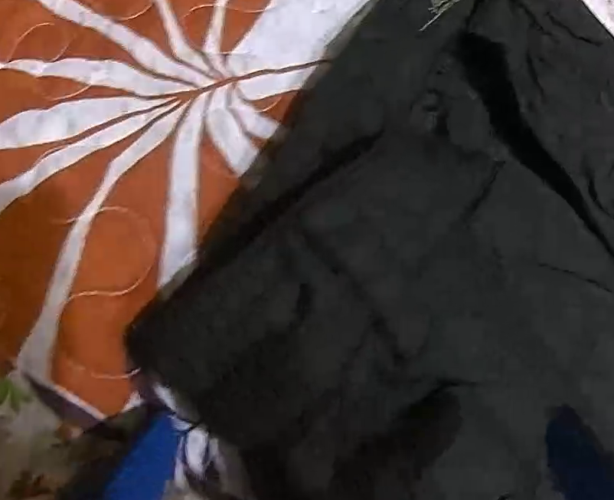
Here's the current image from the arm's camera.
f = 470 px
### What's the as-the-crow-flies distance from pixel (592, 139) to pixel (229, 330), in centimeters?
It's about 22.1 cm.

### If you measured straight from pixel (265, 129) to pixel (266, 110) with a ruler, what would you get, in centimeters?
Looks like 0.7 cm.

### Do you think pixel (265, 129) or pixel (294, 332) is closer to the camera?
The nearer one is pixel (294, 332).

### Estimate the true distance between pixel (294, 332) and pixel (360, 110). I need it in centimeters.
About 7.5 cm.

